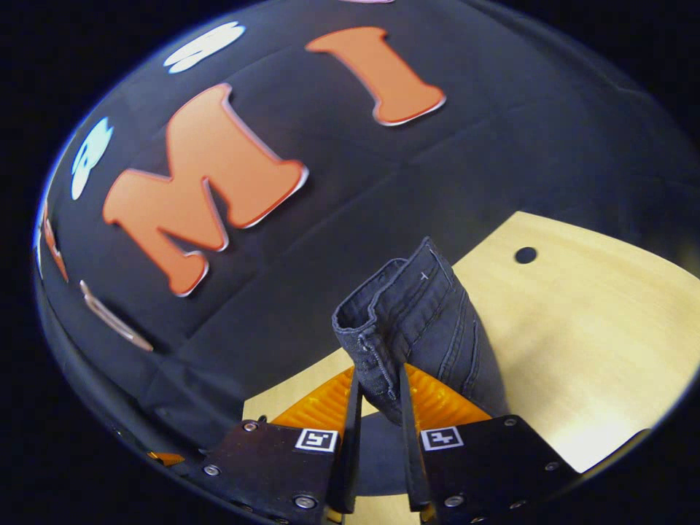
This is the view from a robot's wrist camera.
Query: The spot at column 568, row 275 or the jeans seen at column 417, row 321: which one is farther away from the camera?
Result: My answer is the spot at column 568, row 275.
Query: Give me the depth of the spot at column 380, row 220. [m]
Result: About 0.439 metres.
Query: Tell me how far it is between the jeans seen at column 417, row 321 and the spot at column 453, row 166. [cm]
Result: Around 43.3 centimetres.
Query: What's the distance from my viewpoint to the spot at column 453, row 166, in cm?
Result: The camera is 42.9 centimetres from the spot at column 453, row 166.
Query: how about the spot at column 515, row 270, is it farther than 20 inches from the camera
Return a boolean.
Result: false
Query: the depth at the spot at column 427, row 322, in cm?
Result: Somewhere near 15.4 centimetres.
